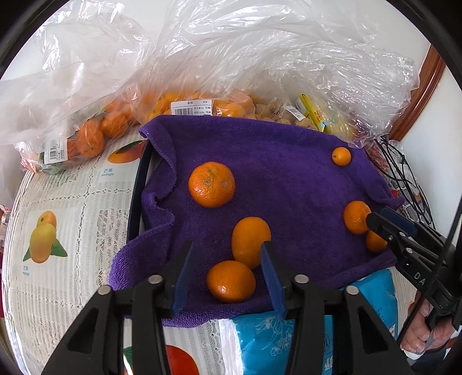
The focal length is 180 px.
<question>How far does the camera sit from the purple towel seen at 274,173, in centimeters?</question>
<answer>The camera is 21.0 centimeters from the purple towel seen at 274,173.</answer>
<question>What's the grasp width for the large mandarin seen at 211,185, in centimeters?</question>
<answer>I'd put it at 4.1 centimeters.</answer>
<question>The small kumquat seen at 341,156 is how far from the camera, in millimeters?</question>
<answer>It's about 236 millimeters away.</answer>
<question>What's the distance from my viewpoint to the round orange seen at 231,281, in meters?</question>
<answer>Around 0.106 meters.</answer>
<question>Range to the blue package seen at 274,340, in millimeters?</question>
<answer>Somewhere near 68 millimeters.</answer>
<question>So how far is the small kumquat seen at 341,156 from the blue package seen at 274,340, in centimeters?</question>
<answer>approx 27.2 centimeters</answer>
